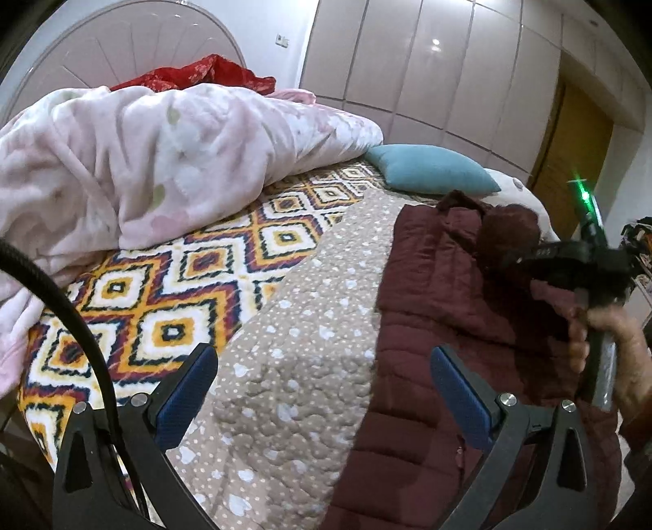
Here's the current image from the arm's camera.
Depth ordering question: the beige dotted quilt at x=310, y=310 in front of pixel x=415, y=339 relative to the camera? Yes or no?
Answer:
No.
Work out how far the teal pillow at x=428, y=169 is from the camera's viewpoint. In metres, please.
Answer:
The teal pillow at x=428, y=169 sits about 0.668 metres away.
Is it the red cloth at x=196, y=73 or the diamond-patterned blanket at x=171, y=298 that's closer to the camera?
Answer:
the diamond-patterned blanket
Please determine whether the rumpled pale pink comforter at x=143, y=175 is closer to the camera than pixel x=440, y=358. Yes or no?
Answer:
No.
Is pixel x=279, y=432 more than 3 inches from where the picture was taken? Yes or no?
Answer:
Yes.
